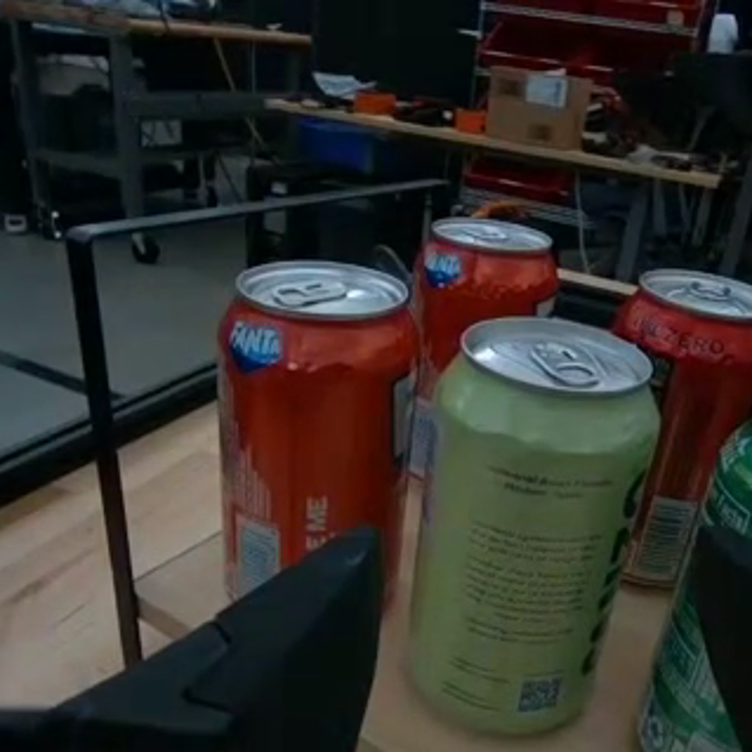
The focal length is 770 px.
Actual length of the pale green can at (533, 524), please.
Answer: ~13.2 centimeters
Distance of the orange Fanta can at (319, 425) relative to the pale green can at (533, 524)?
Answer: ~7.4 centimeters
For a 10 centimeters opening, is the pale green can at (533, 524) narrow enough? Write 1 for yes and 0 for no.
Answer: 1
